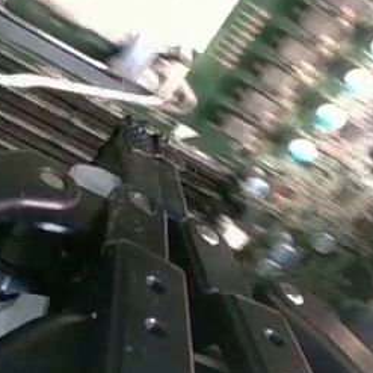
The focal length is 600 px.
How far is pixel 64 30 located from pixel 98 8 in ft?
0.049

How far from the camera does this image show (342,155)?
0.743 feet

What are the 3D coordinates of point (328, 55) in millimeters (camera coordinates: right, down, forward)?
(46, -43, 206)

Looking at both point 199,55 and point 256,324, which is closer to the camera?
point 256,324

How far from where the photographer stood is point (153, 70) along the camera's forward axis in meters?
0.195

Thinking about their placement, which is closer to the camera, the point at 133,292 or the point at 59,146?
the point at 133,292

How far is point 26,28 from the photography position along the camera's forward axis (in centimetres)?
18.6

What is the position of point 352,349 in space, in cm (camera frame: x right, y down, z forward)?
(2.9, 2.9, 11.3)

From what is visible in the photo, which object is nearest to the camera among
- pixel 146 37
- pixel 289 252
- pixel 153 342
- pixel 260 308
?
pixel 153 342

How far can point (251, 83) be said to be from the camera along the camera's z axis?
0.681 feet

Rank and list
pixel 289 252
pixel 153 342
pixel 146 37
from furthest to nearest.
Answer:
pixel 289 252
pixel 146 37
pixel 153 342

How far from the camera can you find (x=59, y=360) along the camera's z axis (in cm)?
7.5

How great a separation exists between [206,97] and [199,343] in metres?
0.121

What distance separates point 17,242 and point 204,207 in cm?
13.1

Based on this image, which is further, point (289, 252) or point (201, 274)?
point (289, 252)

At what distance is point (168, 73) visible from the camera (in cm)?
19.8

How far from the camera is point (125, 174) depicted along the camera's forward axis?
0.133 meters

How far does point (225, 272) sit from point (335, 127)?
0.119 m

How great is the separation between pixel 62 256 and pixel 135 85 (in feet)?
0.343

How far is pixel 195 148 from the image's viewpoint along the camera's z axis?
218 mm

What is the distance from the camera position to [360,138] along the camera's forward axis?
0.734 ft

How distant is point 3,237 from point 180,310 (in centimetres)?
3.4

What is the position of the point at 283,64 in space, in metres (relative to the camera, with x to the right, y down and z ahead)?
(0.031, -0.040, 0.204)
